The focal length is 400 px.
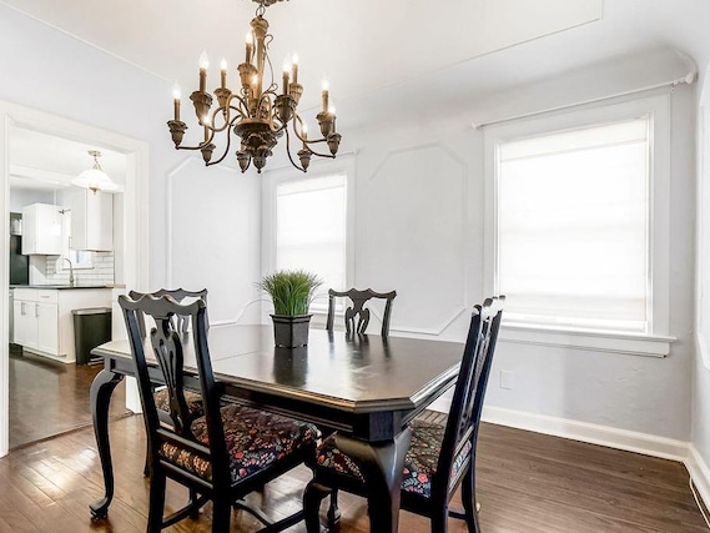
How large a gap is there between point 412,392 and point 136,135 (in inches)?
113

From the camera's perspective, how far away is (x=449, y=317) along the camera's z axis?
125 inches

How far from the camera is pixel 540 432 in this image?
2.79 meters

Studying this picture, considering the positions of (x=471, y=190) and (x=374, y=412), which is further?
(x=471, y=190)

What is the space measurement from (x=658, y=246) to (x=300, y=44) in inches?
98.3

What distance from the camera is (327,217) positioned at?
3.89 meters

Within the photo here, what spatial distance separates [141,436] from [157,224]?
1565mm

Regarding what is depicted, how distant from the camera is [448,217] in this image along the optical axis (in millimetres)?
3202

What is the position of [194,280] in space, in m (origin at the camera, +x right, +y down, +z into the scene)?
(-1.41, 0.12, 3.44)

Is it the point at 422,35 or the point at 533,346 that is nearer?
the point at 422,35

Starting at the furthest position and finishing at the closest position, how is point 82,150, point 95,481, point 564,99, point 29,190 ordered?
point 29,190
point 82,150
point 564,99
point 95,481

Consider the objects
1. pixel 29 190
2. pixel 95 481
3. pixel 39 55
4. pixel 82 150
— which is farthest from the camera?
pixel 29 190

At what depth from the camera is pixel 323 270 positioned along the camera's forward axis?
390 centimetres

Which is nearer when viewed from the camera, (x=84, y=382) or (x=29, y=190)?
(x=84, y=382)

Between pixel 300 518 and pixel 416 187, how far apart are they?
2523 millimetres

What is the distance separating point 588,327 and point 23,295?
20.8 feet

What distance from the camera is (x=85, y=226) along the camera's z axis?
17.3 feet

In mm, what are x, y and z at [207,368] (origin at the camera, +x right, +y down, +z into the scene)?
(-465, 323, 1241)

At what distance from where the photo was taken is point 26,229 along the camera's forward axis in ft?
19.5

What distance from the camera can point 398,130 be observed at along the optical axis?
3455 millimetres

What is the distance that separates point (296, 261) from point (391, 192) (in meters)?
1.23

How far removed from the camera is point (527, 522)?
5.87 feet

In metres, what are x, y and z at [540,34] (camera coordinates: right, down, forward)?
(1.06, -1.33, 2.35)
